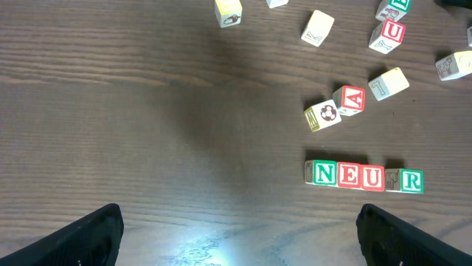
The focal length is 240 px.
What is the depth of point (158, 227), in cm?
29.2
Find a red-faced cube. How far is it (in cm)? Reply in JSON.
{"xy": [349, 95], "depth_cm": 30.6}
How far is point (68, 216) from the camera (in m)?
0.287
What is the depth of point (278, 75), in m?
0.336
